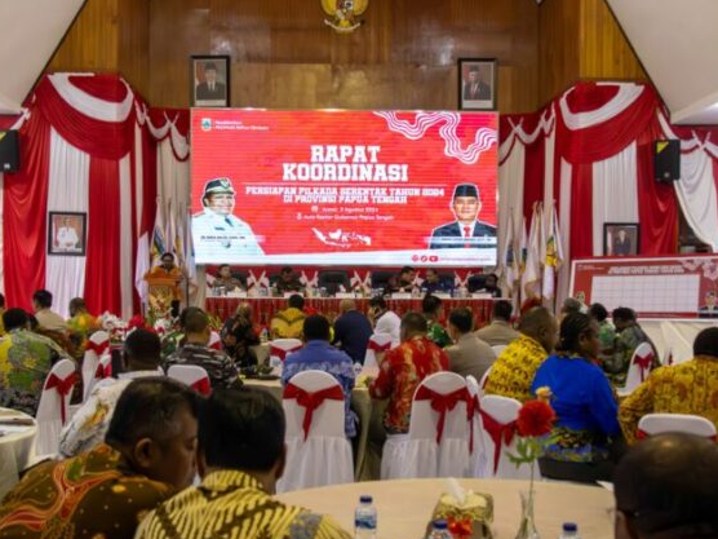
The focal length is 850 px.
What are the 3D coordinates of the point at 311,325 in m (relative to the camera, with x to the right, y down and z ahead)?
(-0.26, 0.31, 4.74)

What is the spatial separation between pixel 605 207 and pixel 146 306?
6368 mm

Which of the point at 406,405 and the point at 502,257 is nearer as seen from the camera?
the point at 406,405

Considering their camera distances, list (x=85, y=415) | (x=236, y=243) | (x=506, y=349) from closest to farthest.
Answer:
(x=85, y=415) → (x=506, y=349) → (x=236, y=243)

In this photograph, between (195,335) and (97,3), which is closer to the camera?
(195,335)

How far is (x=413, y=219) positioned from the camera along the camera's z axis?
40.4 feet

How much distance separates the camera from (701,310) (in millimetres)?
9670

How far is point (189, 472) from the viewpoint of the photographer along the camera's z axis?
1.89 meters

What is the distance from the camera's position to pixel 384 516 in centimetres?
240

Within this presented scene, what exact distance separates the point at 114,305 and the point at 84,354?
14.3 ft

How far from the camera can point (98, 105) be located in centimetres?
1116

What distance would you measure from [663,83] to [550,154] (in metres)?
1.77

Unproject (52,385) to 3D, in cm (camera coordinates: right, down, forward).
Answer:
(-178, 68, 496)

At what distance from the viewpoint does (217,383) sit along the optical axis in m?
4.66

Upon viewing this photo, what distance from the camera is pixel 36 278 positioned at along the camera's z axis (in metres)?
11.2

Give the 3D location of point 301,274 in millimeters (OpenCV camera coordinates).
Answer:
(-835, 75, 12388)

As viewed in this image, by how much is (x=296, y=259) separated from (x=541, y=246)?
3.47 meters

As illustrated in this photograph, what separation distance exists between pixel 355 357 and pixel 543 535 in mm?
4902

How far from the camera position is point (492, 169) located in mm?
12248

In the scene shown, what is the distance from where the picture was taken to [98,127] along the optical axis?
11205mm

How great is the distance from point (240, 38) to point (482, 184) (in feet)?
14.1

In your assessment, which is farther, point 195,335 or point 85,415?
point 195,335

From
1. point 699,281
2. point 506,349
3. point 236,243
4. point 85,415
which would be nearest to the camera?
point 85,415
